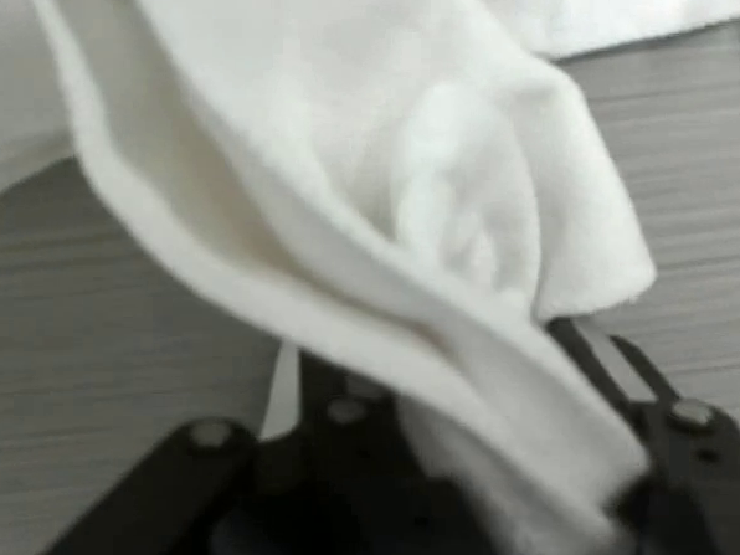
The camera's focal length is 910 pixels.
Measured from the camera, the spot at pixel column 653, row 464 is 118mm away.
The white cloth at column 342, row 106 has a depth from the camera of 130mm.
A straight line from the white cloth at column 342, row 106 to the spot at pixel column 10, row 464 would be 125mm long.
